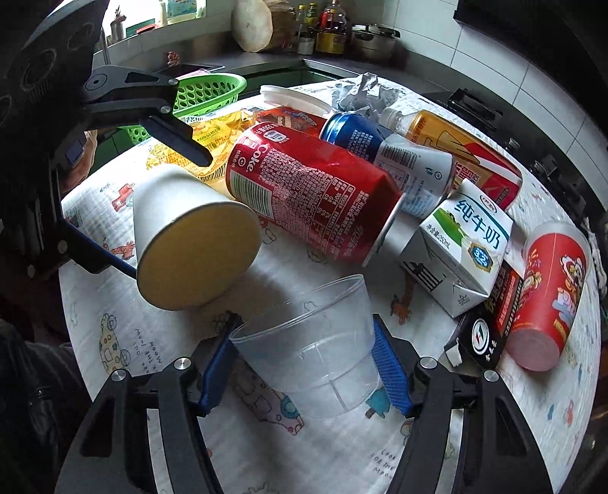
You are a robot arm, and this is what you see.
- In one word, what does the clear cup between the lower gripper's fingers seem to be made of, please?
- Plastic
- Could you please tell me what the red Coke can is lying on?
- The red Coke can is lying on a table covered with a patterned white cloth.
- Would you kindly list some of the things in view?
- Cups, drink cans, a milk carton, a bottle, a green basket
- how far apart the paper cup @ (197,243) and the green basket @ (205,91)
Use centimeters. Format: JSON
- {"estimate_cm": 53.7}
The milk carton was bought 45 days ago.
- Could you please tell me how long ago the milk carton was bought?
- 45 days ago
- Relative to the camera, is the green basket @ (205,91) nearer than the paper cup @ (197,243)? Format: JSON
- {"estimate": false}
